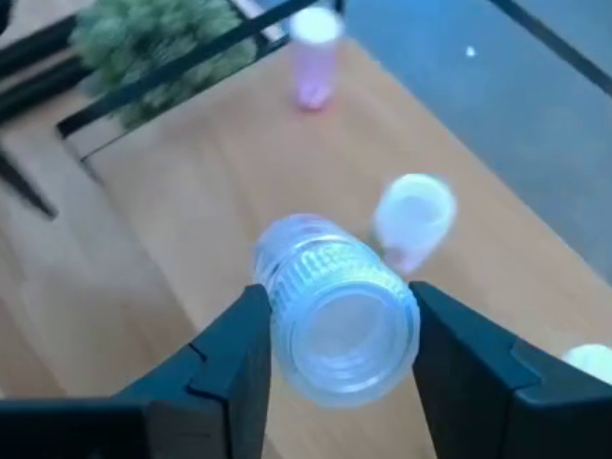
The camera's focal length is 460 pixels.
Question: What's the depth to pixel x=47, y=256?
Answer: 15.9in

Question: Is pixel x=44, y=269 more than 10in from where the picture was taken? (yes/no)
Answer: yes

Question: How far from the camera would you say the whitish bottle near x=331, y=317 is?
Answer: 3.7in

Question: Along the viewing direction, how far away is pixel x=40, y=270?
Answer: 15.7in

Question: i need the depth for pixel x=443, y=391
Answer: 3.2in

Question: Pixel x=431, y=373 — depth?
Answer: 3.4in

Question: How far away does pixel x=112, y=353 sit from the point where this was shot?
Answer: 14.7in

